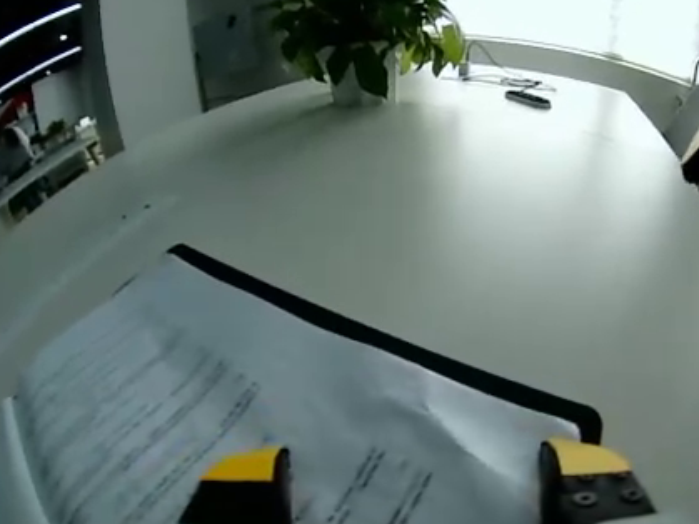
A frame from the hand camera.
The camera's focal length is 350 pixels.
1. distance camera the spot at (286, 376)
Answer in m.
Approx. 0.150 m
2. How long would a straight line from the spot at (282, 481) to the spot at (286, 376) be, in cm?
Approx. 6.4 cm
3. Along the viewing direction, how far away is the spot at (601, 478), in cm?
Approx. 6.0 cm
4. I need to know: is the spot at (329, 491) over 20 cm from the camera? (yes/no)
No
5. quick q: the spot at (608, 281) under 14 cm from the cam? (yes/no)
No
